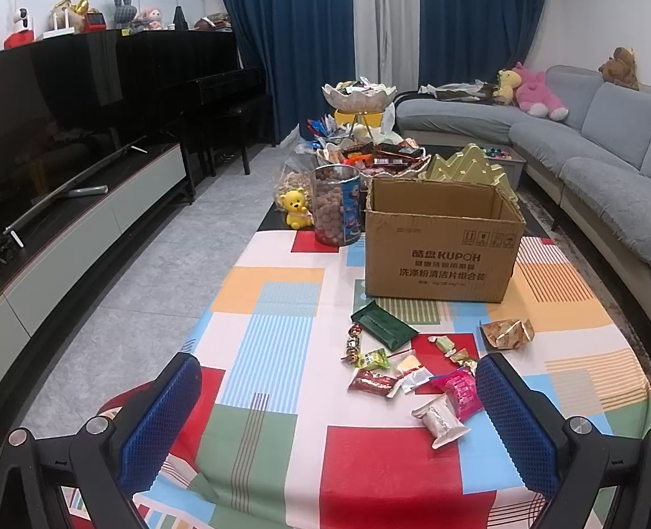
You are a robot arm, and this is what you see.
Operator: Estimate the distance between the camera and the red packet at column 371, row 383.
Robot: About 38.8 centimeters.
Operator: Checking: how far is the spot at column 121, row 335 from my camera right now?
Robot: About 105.3 centimeters.
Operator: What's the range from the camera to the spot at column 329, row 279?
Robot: About 58.7 centimeters.
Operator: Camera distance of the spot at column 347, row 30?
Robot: About 225.8 centimeters.
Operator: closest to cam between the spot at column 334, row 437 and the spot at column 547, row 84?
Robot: The spot at column 334, row 437.
